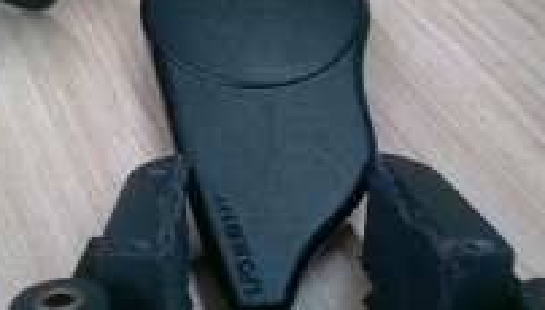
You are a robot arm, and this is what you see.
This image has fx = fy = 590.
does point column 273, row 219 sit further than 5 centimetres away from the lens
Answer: Yes.
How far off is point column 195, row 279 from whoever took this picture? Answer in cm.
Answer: Approx. 10.3 centimetres.
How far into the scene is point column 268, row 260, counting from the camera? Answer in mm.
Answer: Approx. 87 millimetres.
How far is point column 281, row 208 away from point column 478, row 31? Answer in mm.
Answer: Approx. 84 millimetres.
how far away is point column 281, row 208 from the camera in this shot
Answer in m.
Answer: Approx. 0.090 metres.
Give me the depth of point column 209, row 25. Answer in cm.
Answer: Approx. 10.7 centimetres.
